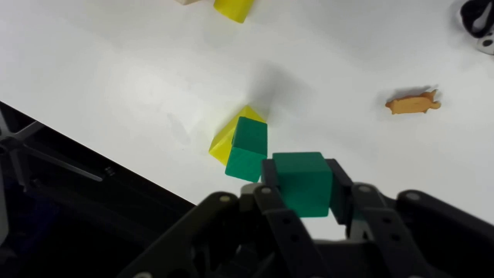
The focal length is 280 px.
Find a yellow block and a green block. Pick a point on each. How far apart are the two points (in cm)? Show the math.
Yellow block: pixel (220, 148), depth ≈ 29.6 cm
Green block: pixel (302, 168), depth ≈ 15.3 cm
Difference across the image ≈ 5.9 cm
Depth difference = 29.6 - 15.3 = 14.3 cm
Total distance = sqrt(difference across the image^2 + depth difference^2) = sqrt(5.9^2 + 14.3^2) = 15.5 cm
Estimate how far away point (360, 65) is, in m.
0.28
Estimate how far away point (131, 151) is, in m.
0.34
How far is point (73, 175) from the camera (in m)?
1.30
